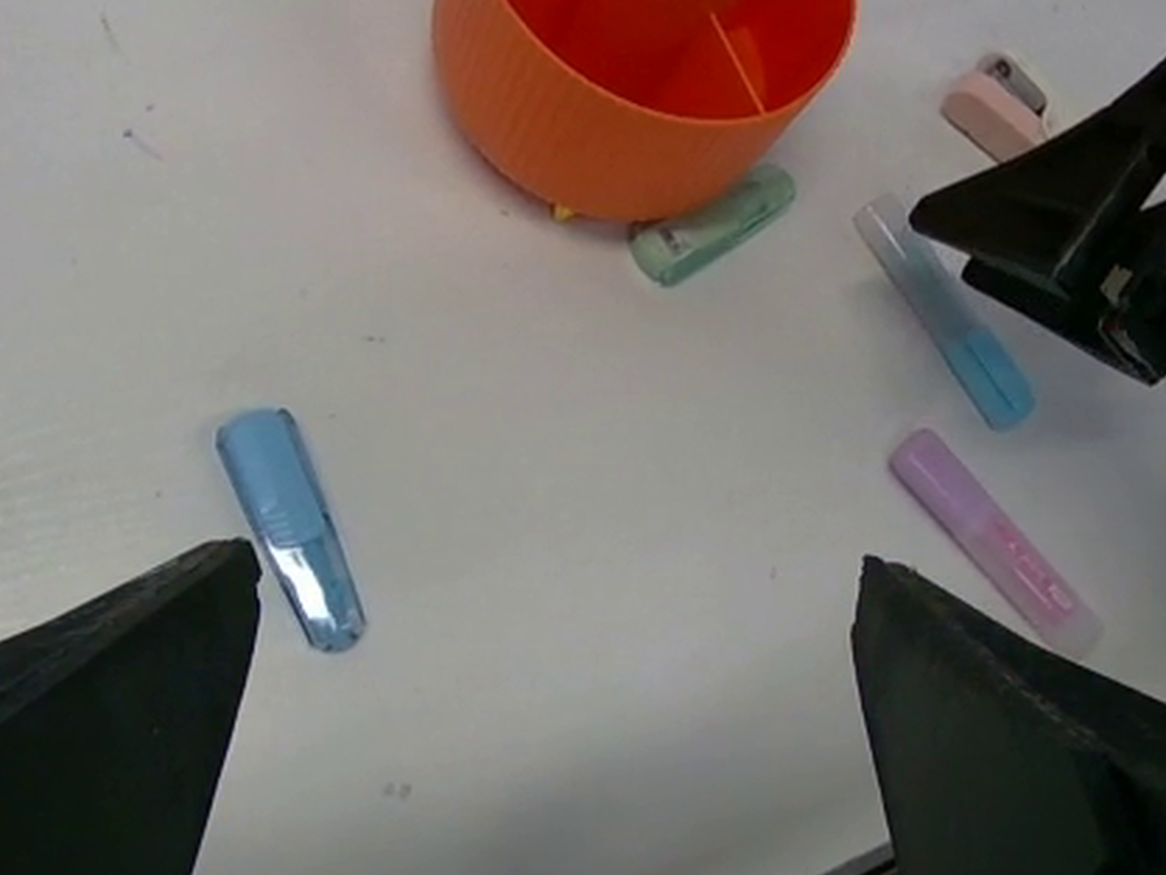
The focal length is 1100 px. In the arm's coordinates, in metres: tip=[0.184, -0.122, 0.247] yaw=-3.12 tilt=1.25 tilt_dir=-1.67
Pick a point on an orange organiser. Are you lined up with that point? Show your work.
Orange organiser: pixel (678, 48)
Where the gripper would land if it went straight down: (333, 731)
Gap right in the image ≈ 0.092 m
Gap up in the image ≈ 0.234 m
Image right, in the arm's axes = (cos(yaw), sin(yaw)) = (cos(-3.12), sin(-3.12)) = (-1.000, -0.022)
Image up, in the arm's axes = (-sin(yaw), cos(yaw)) = (0.022, -1.000)
Move = gap right × image right + gap up × image up = 0.092 × (-1.000, -0.022) + 0.234 × (0.022, -1.000) = (-0.087, -0.236) m
Target = tip + move = (0.184, -0.122) + (-0.087, -0.236) = (0.097, -0.358) m
Length of the move = √((-0.087)² + (-0.236)²) = 0.252 m
Lined up (within 0.02 m)? 0.252 ≥ 0.02, so no
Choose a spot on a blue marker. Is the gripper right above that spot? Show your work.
Blue marker: pixel (963, 336)
Where the gripper would land if it went straight down: (333, 731)
Gap right in the image ≈ 0.255 m
Gap up in the image ≈ 0.177 m
Image right, in the arm's axes = (cos(yaw), sin(yaw)) = (cos(-3.12), sin(-3.12)) = (-1.000, -0.022)
Image up, in the arm's axes = (-sin(yaw), cos(yaw)) = (0.022, -1.000)
Move = gap right × image right + gap up × image up = 0.255 × (-1.000, -0.022) + 0.177 × (0.022, -1.000) = (-0.251, -0.183) m
Target = tip + move = (0.184, -0.122) + (-0.251, -0.183) = (-0.067, -0.305) m
Length of the move = √((-0.251)² + (-0.183)²) = 0.311 m
Lined up (within 0.02 m)? 0.311 ≥ 0.02, so no
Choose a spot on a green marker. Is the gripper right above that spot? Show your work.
Green marker: pixel (678, 247)
Where the gripper would land if it went straight down: (333, 731)
Gap right in the image ≈ 0.119 m
Gap up in the image ≈ 0.194 m
Image right, in the arm's axes = (cos(yaw), sin(yaw)) = (cos(-3.12), sin(-3.12)) = (-1.000, -0.022)
Image up, in the arm's axes = (-sin(yaw), cos(yaw)) = (0.022, -1.000)
Move = gap right × image right + gap up × image up = 0.119 × (-1.000, -0.022) + 0.194 × (0.022, -1.000) = (-0.115, -0.197) m
Target = tip + move = (0.184, -0.122) + (-0.115, -0.197) = (0.069, -0.319) m
Length of the move = √((-0.115)² + (-0.197)²) = 0.228 m
Lined up (within 0.02 m)? 0.228 ≥ 0.02, so no
